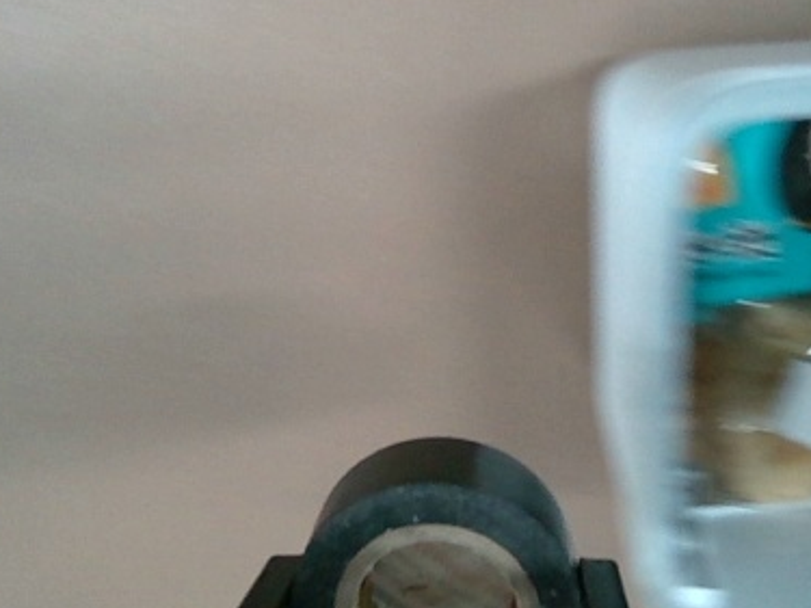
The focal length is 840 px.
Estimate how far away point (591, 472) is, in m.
0.345
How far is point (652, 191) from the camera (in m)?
0.176
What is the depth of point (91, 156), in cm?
29.3
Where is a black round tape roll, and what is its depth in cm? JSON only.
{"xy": [435, 591], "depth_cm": 15.5}
